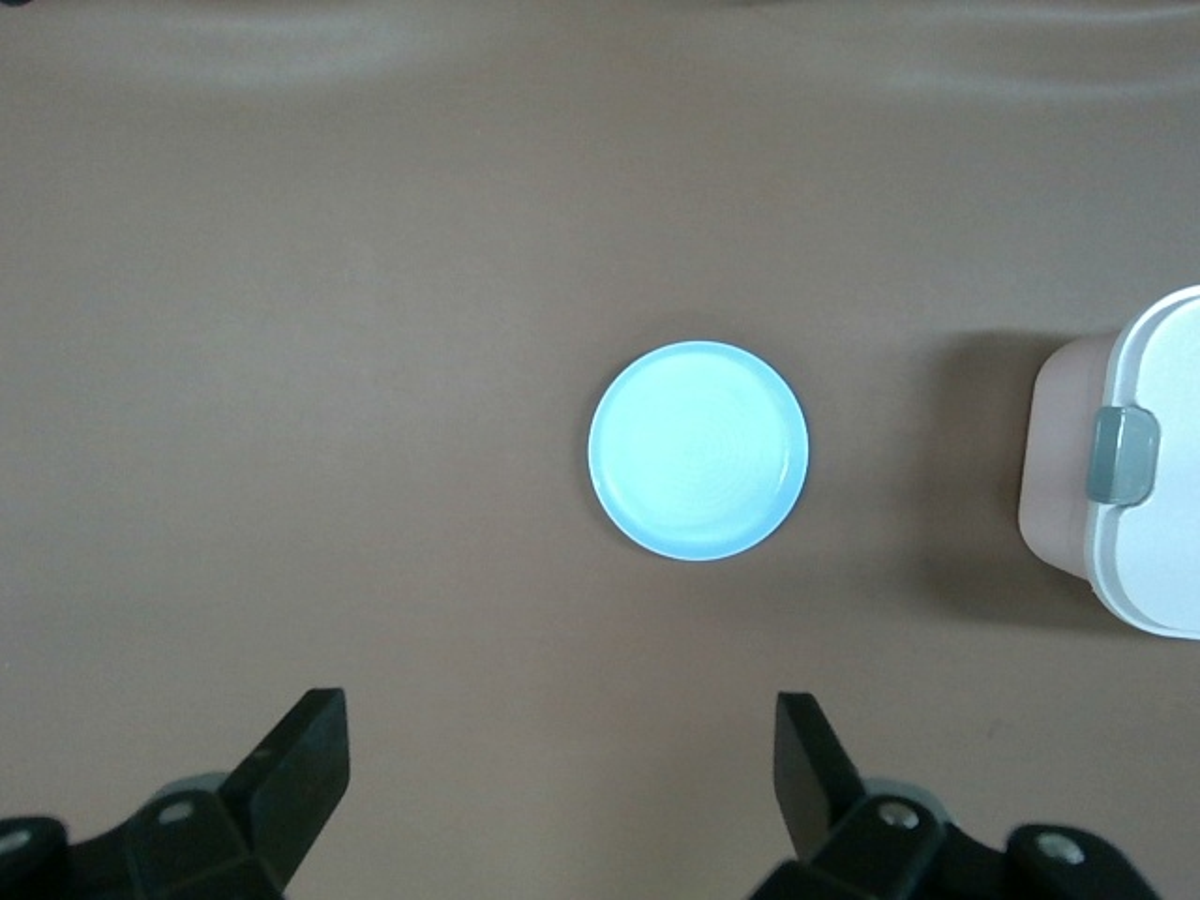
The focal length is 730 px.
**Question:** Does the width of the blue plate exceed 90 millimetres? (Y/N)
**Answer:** Y

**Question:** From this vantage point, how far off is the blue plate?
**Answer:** around 629 millimetres

